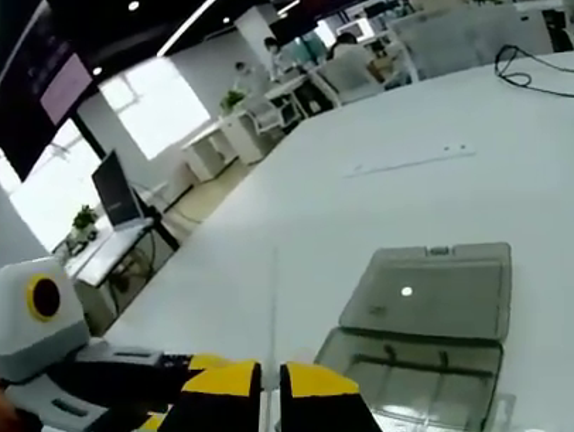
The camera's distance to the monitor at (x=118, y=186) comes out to 82 cm.
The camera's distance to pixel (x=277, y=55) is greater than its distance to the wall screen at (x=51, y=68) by 344 cm.
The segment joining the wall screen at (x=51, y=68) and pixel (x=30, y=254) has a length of 429 cm.
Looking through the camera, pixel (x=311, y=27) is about 305 cm away.
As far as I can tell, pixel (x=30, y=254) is 326 cm from the camera.
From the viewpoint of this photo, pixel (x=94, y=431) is 8 cm away.
